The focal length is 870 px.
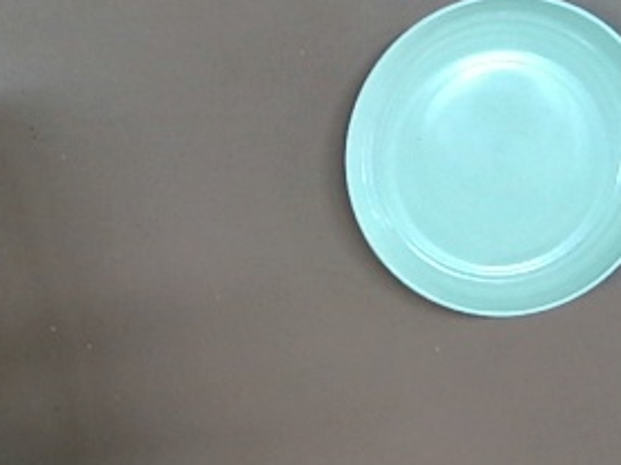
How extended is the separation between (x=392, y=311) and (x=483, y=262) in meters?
0.07

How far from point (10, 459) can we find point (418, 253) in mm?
320

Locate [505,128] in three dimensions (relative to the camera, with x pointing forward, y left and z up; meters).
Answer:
(0.549, -0.124, 0.065)

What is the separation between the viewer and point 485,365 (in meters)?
0.58

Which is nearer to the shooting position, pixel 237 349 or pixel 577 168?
pixel 577 168

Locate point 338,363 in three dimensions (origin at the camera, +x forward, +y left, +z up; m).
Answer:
(0.583, -0.019, -0.089)

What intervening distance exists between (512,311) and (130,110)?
0.913 feet

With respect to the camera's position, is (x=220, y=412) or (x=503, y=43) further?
(x=220, y=412)

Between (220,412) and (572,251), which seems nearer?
(572,251)

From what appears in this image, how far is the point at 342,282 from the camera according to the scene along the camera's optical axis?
57.5 cm

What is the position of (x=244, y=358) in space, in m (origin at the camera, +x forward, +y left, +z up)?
(0.586, 0.044, -0.086)

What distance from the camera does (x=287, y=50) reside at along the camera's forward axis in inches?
21.88

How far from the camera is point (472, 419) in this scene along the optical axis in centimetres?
58.5

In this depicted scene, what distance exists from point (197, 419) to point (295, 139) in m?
0.20

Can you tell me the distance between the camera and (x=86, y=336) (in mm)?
589

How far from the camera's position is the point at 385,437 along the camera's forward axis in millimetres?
589

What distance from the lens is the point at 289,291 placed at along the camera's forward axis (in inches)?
22.75

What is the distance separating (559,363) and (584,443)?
61mm

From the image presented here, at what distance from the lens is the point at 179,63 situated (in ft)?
1.84

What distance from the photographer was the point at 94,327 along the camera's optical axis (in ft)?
1.93

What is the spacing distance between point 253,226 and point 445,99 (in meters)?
0.15
